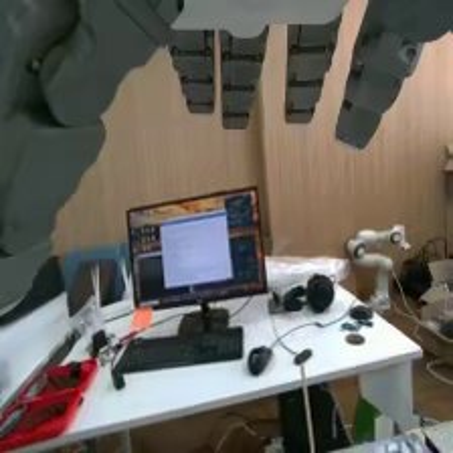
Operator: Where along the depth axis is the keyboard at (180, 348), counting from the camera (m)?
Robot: 0.961 m
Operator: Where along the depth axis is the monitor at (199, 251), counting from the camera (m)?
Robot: 1.096 m
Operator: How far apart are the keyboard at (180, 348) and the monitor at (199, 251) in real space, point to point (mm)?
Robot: 284 mm
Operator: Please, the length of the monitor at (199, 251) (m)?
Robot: 0.525 m
